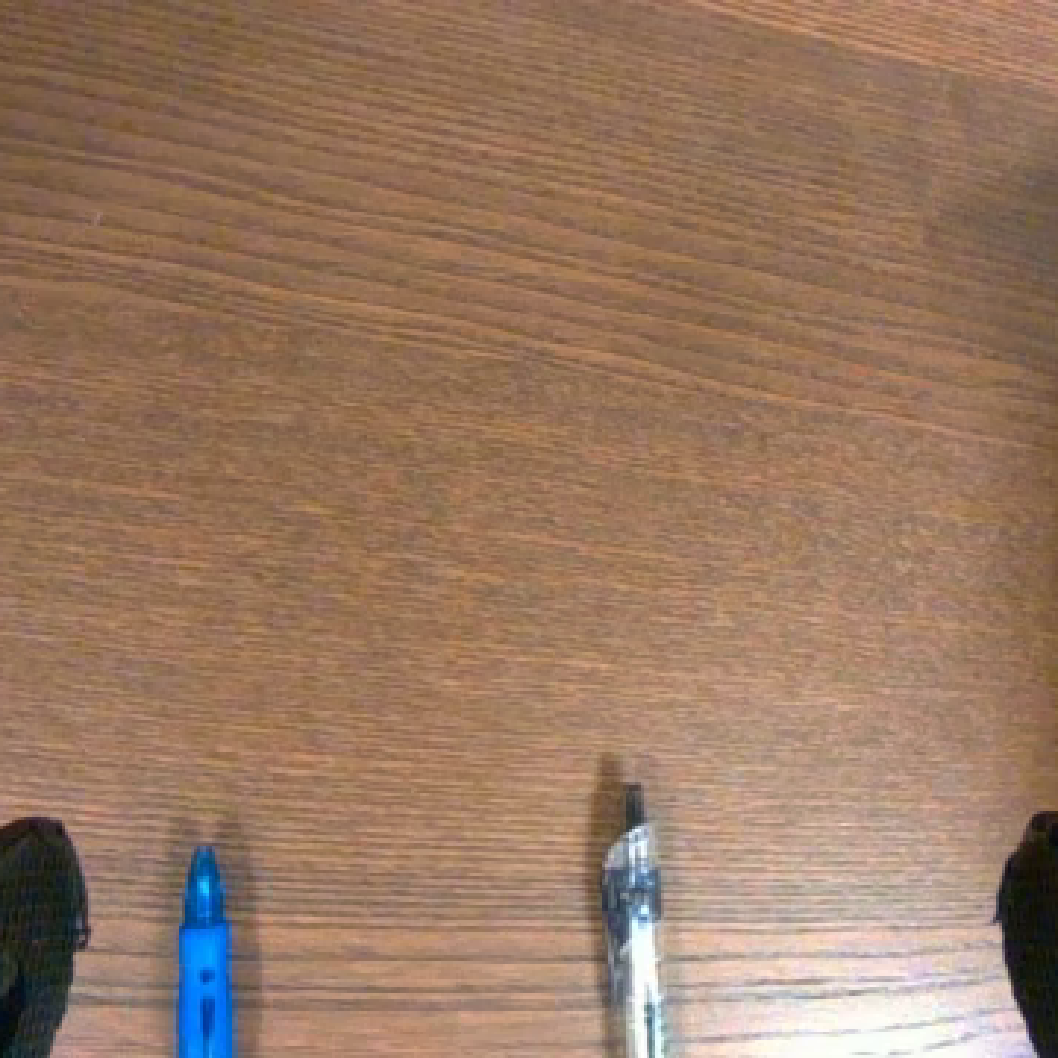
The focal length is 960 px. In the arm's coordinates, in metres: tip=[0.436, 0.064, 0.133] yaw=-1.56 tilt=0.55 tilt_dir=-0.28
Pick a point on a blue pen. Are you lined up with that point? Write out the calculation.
Blue pen: at (207, 936)
Spot straight below the gripper: (451, 708)
Offset right in the image ≈ -0.055 m
Offset up in the image ≈ -0.048 m
Image right, in the arm's axes = (cos(yaw), sin(yaw)) = (cos(-1.56), sin(-1.56)) = (0.011, -1.000)
Image up, in the arm's axes = (-sin(yaw), cos(yaw)) = (1.000, 0.011)
Move = offset right × image right + offset up × image up = -0.055 × (0.011, -1.000) + (-0.048) × (1.000, 0.011) = (-0.049, 0.054) m
Target = tip + move = (0.436, 0.064) + (-0.049, 0.054) = (0.387, 0.118) m
Distance to move = √((-0.049)² + 0.054²) = 0.073 m
Lined up (within 0.02 m)? 0.073 ≥ 0.02, so no
